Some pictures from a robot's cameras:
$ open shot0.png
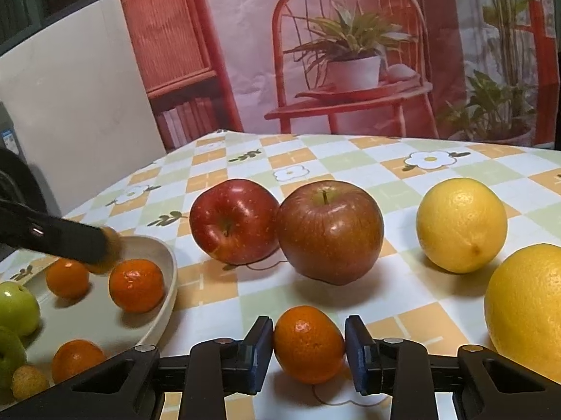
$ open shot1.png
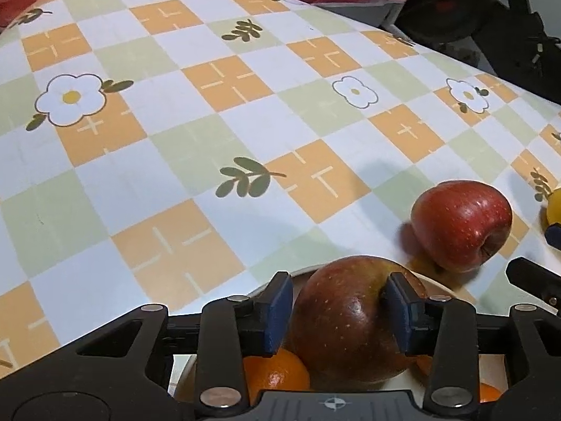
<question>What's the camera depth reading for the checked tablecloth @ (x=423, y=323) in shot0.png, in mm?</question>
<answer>186 millimeters</answer>
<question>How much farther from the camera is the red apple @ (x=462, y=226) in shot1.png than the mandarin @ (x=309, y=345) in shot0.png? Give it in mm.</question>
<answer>81 millimeters</answer>
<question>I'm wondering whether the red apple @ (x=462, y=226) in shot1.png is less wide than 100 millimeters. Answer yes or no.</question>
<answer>yes</answer>
